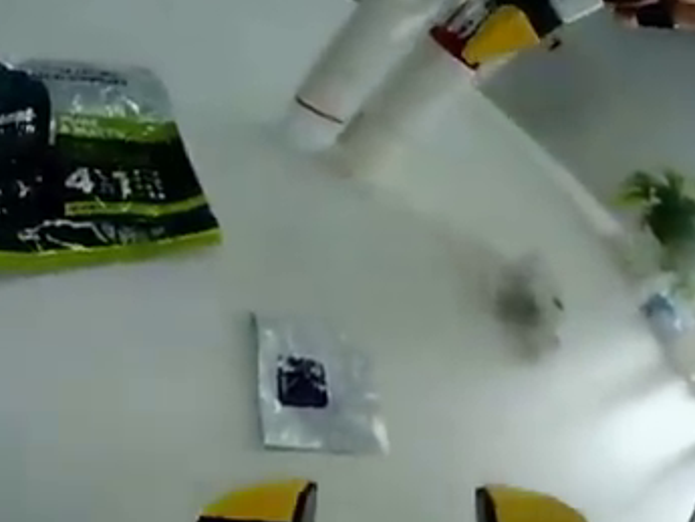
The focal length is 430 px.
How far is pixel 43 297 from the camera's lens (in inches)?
5.04

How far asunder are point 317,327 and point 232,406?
0.062 metres

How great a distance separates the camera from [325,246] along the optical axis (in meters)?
0.245

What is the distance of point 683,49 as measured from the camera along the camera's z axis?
1971 mm

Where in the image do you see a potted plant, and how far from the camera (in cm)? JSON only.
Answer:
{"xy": [673, 212], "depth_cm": 82.0}

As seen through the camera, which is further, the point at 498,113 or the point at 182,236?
the point at 498,113

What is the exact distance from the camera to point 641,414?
0.411m

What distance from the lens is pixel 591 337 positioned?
43.9 centimetres

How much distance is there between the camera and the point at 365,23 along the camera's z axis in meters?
0.232

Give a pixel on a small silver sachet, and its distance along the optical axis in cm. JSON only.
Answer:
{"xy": [317, 385], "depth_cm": 17.8}

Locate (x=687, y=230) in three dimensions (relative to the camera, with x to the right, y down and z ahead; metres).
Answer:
(0.820, -0.091, 0.795)

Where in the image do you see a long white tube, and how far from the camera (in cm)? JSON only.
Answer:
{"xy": [385, 49], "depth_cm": 24.6}

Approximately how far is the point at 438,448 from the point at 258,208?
0.158 meters

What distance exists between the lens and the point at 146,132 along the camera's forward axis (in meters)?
0.210

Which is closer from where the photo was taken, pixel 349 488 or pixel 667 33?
pixel 349 488

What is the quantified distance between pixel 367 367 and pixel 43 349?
14.6 centimetres

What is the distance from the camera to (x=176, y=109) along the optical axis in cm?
24.1

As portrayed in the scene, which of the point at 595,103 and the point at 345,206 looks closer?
the point at 345,206

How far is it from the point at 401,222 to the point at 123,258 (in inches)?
8.19

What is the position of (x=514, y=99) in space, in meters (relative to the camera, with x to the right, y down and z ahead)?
(1.302, -1.321, 3.069)
